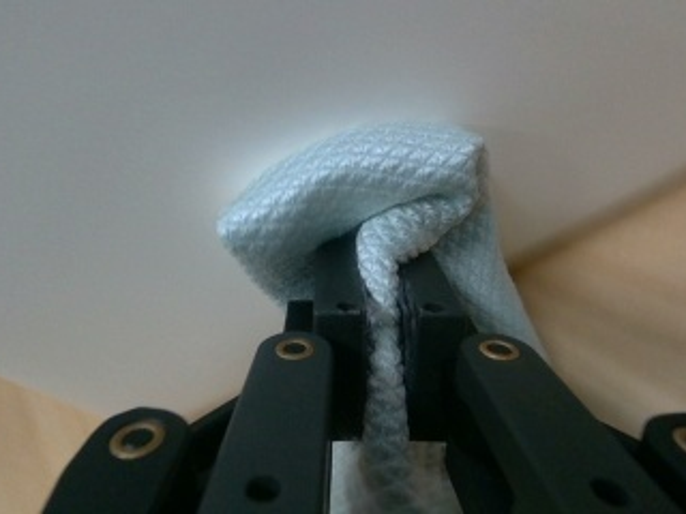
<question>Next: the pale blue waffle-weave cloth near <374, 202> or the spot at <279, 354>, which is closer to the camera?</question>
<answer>For the pale blue waffle-weave cloth near <374, 202> versus the spot at <279, 354>, closer to the camera is the spot at <279, 354>.</answer>
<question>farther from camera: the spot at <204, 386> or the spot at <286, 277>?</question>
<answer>Of the spot at <204, 386> and the spot at <286, 277>, the one with the larger depth is the spot at <204, 386>.</answer>
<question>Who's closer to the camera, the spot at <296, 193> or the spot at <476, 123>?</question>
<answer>In this photo, of the spot at <296, 193> and the spot at <476, 123>, the one closer to the camera is the spot at <296, 193>.</answer>
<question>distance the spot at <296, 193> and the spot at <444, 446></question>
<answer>A string stretched from the spot at <296, 193> to the spot at <444, 446> would measure 2 inches.</answer>
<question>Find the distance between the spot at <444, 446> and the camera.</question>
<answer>The distance between the lens and the spot at <444, 446> is 3 inches.</answer>
